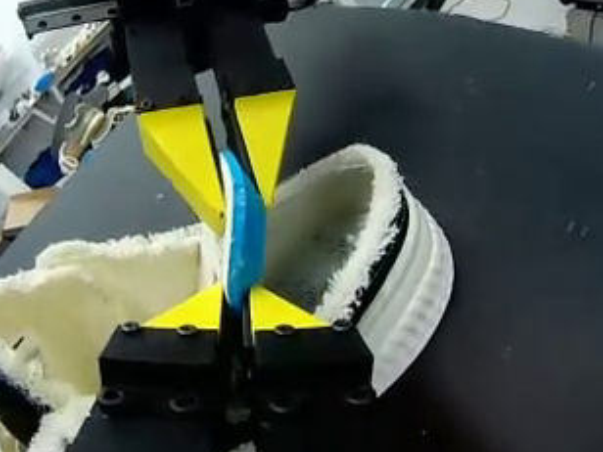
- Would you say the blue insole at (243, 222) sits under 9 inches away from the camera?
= Yep.
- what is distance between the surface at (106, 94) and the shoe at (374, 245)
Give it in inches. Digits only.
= 52.4
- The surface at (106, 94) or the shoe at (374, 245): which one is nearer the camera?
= shoe at (374, 245)
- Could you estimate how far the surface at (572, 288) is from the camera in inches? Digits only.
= 4.8
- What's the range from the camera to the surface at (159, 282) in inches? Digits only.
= 5.3
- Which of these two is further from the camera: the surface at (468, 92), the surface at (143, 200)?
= surface at (143, 200)
